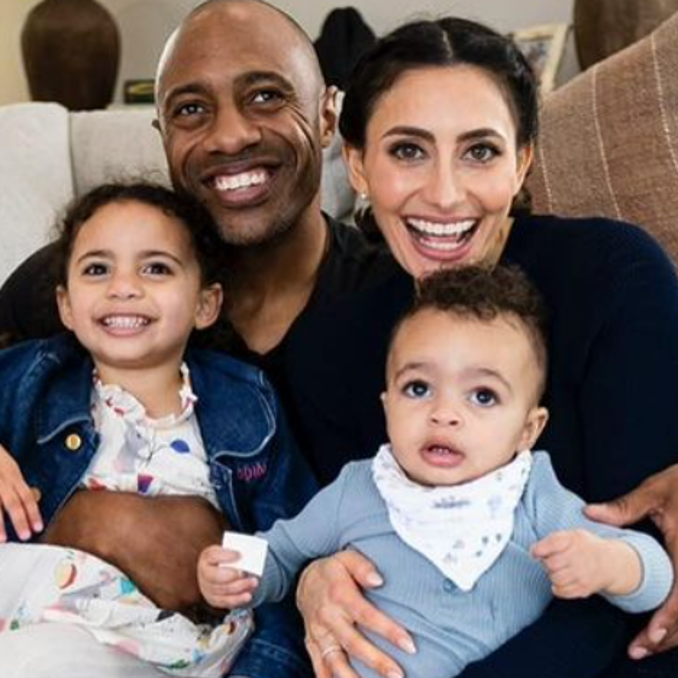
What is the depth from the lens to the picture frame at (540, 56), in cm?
337.7
